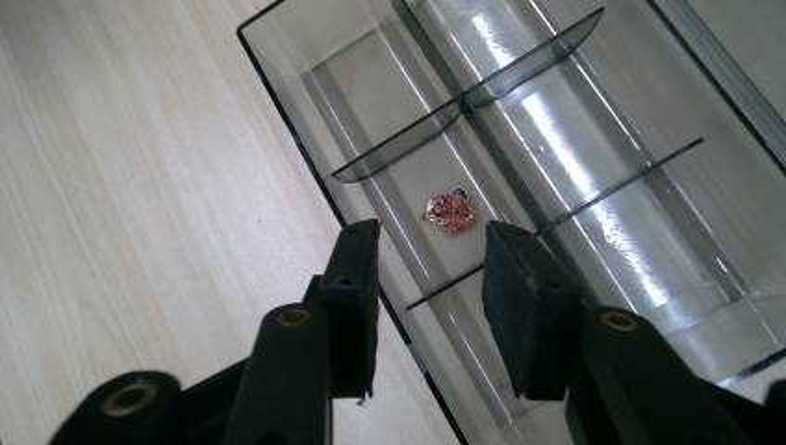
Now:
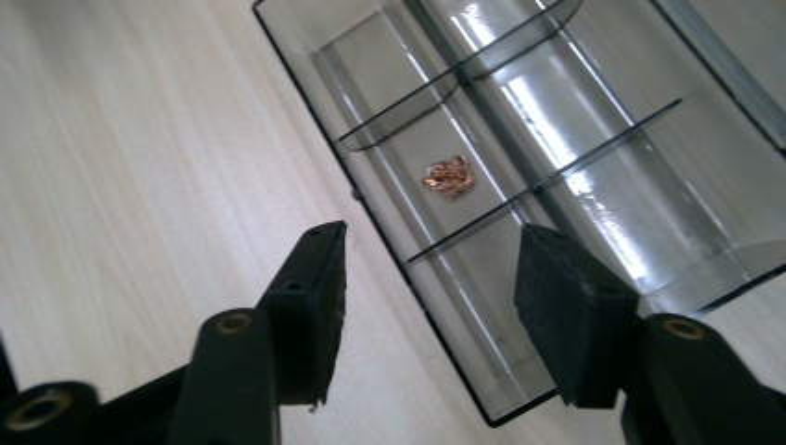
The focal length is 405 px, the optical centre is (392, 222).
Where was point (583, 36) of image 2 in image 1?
[594, 59]
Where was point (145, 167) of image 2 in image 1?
[127, 193]
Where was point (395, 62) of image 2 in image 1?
[393, 84]
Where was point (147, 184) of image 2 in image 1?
[129, 211]
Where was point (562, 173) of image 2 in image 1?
[570, 209]
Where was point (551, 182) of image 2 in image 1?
[557, 220]
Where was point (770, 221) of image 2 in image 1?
out of view
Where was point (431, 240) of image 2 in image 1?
[430, 278]
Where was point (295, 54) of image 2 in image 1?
[286, 76]
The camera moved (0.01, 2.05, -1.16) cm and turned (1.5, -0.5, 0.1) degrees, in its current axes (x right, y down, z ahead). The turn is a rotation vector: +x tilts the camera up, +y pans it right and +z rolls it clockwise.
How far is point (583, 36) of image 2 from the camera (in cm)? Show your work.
Same point in image 1: (594, 59)
Lens distortion: small
Without the rotation = (594, 59) rotated by (-1.5, 0.5, -0.1) degrees = (596, 70)
Shift in y = 70 − 36 = 34 px
Pixels from centre = 70 − 222 = -152 px
Depth = (focal length × move down − pixels from centre × move ahead) / shift = (405 × 2.05 − (-152) × (-1.16)) / 34 = (830.25 − 176.32) / 34 = 653.93 / 34 = 19.2 cm
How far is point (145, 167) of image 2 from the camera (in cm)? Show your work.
Same point in image 1: (127, 193)
Lens distortion: small
Without the rotation = (127, 193) rotated by (-1.5, 0.5, -0.1) degrees = (132, 204)
Shift in y = 204 − 167 = 37 px
Pixels from centre = 204 − 222 = -18 px
Depth = (focal length × move down − pixels from centre × move ahead) / shift = (405 × 2.05 − (-18) × (-1.16)) / 37 = (830.25 − 20.88) / 37 = 809.37 / 37 = 21.9 cm
